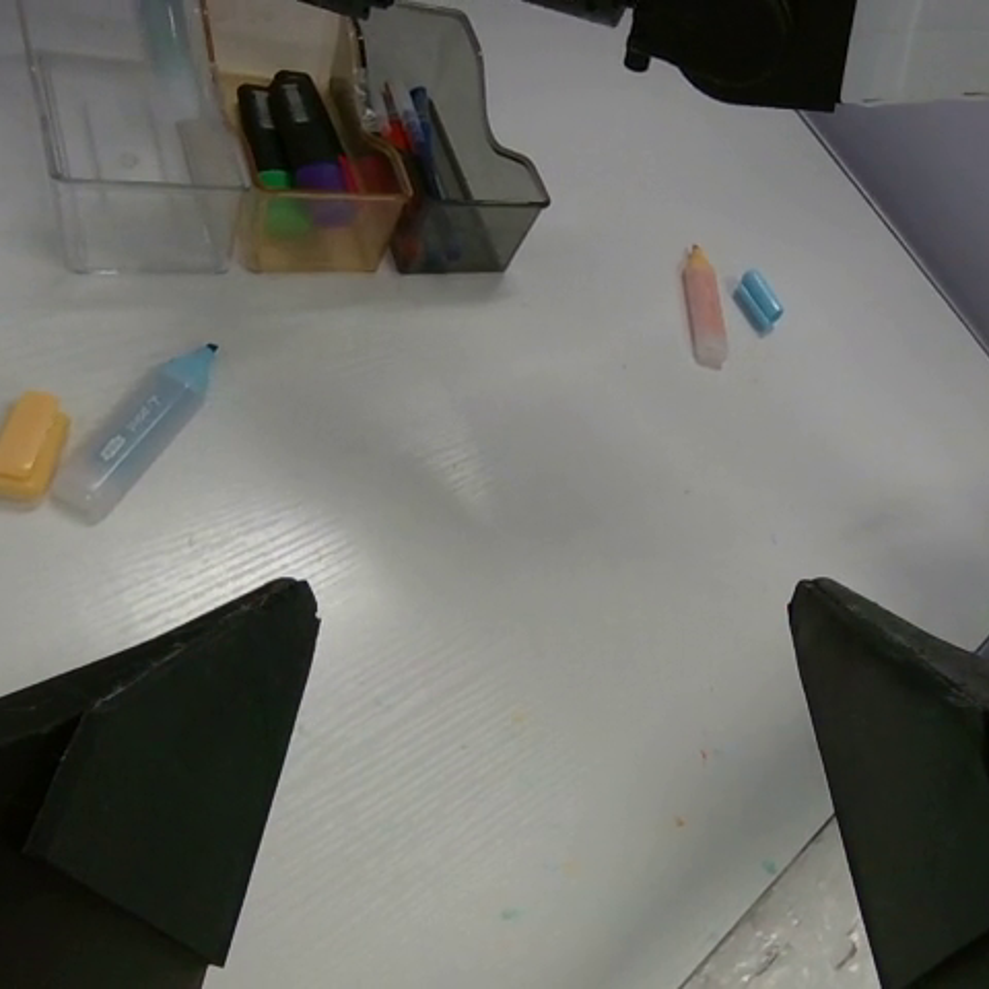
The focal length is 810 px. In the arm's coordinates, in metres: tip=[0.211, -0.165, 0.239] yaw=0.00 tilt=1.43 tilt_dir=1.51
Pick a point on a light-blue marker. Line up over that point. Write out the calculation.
Light-blue marker: pixel (126, 444)
Where the gripper would land: (333, 802)
Offset right in the image ≈ -0.113 m
Offset up in the image ≈ 0.139 m
Image right, in the arm's axes = (cos(yaw), sin(yaw)) = (cos(0.00), sin(0.00)) = (1.000, 0.000)
Image up, in the arm's axes = (-sin(yaw), cos(yaw)) = (0.000, 1.000)
Move = offset right × image right + offset up × image up = -0.113 × (1.000, 0.000) + 0.139 × (0.000, 1.000) = (-0.113, 0.139) m
New position = tip + move = (0.211, -0.165) + (-0.113, 0.139) = (0.098, -0.026) m
Distance to move = √((-0.113)² + 0.139²) = 0.179 m
Already lined up (within 0.02 m)? 0.179 ≥ 0.02, so no
